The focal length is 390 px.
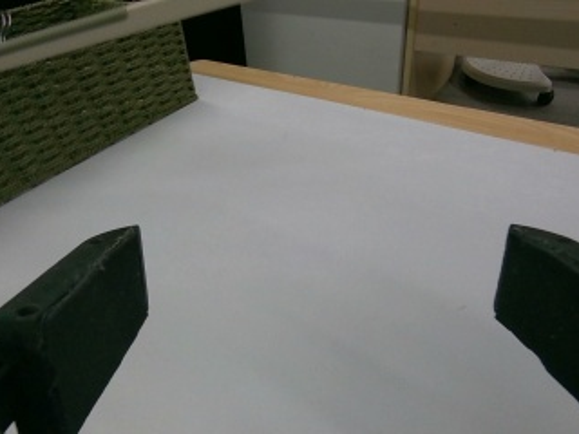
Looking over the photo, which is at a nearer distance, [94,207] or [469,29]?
[94,207]

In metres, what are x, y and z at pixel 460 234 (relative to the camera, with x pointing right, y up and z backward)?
(0.130, -0.013, -0.299)

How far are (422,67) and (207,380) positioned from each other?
161.4cm

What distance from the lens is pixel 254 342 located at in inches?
9.58

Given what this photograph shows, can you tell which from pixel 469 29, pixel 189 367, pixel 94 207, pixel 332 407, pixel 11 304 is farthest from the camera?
pixel 469 29

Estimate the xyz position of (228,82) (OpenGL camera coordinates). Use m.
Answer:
(-0.089, 0.198, -0.576)

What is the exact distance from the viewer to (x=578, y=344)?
75 millimetres

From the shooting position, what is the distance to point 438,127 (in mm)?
421

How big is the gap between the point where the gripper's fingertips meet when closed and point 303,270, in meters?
0.176

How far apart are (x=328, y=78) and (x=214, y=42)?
18.95 inches

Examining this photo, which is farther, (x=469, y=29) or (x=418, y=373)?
(x=469, y=29)

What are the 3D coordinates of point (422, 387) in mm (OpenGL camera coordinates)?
(72, -93, -213)

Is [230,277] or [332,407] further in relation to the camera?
[230,277]

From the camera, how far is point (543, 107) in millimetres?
1632

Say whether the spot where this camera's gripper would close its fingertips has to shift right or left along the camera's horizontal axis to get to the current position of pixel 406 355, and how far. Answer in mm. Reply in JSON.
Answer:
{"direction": "right", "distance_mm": 60}

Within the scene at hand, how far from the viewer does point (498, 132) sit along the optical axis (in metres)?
0.440

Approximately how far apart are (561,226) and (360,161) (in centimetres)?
17.3

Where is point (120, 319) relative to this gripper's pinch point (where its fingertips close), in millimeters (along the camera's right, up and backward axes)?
(-43, -15, 32)

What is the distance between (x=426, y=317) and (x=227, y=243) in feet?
0.516

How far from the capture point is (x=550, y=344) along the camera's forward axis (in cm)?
8.1

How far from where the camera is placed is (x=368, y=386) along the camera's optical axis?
216 millimetres

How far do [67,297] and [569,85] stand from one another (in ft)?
7.236

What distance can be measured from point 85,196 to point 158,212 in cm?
8.9

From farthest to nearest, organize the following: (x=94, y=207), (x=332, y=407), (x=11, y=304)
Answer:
(x=94, y=207) > (x=332, y=407) > (x=11, y=304)

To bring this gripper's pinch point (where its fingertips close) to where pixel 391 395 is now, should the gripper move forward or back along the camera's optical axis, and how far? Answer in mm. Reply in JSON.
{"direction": "forward", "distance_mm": 99}

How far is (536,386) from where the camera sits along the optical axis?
208 millimetres

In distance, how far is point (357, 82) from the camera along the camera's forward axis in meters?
1.578
